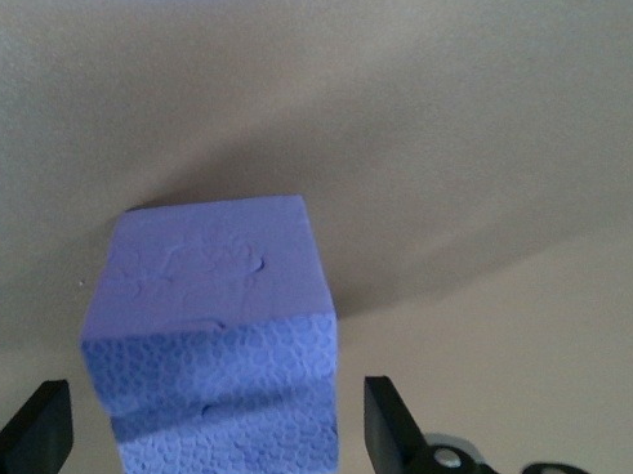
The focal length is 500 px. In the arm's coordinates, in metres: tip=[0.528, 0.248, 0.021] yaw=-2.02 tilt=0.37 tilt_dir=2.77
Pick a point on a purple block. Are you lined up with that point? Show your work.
Purple block: pixel (210, 332)
Where the gripper would land: (219, 384)
Gap right in the image ≈ 0.000 m
Gap up in the image ≈ 0.052 m
Image right, in the arm's axes = (cos(yaw), sin(yaw)) = (cos(-2.02), sin(-2.02)) = (-0.434, -0.901)
Image up, in the arm's axes = (-sin(yaw), cos(yaw)) = (0.901, -0.434)
Move = gap right × image right + gap up × image up = 0.000 × (-0.434, -0.901) + 0.052 × (0.901, -0.434) = (0.047, -0.023) m
Goal = tip + move = (0.528, 0.248) + (0.047, -0.023) = (0.575, 0.225) m
Length of the move = √(0.047² + (-0.023)²) = 0.052 m
Lined up (within 0.02 m)? 0.052 ≥ 0.02, so no
